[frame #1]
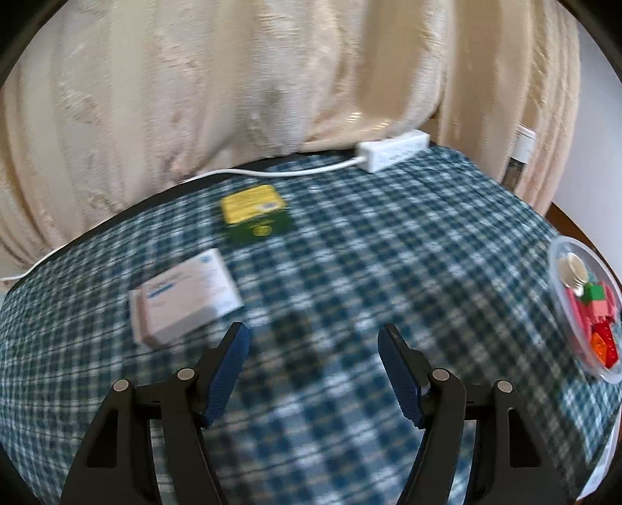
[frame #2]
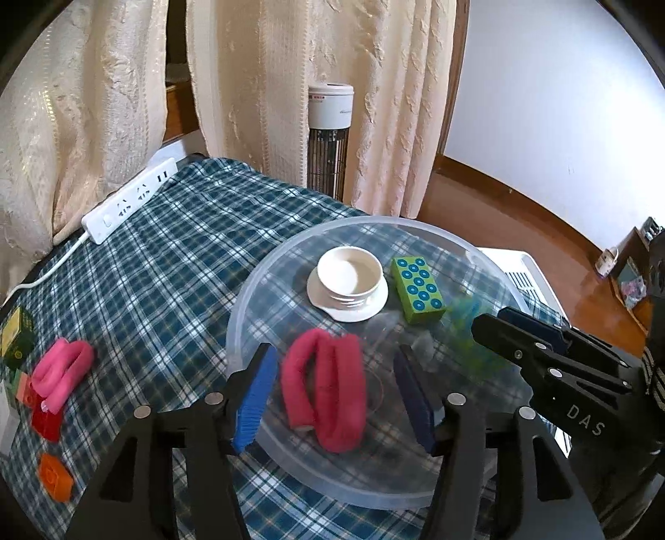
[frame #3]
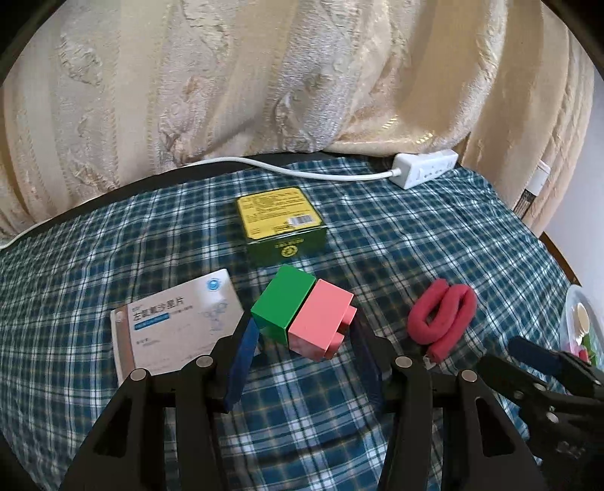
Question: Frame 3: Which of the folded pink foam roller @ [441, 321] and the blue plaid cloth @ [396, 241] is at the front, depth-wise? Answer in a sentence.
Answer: Measured from the camera, the closer of the folded pink foam roller @ [441, 321] and the blue plaid cloth @ [396, 241] is the folded pink foam roller.

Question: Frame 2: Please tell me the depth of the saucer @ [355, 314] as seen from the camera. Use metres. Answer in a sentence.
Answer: The distance from the camera to the saucer @ [355, 314] is 0.191 m.

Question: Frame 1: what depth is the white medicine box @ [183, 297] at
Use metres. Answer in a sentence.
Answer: The distance between the camera and the white medicine box @ [183, 297] comes out to 0.182 m.

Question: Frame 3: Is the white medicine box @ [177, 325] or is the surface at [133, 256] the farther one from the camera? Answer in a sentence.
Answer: Between the white medicine box @ [177, 325] and the surface at [133, 256], the one lying at greater depth is the surface at [133, 256].

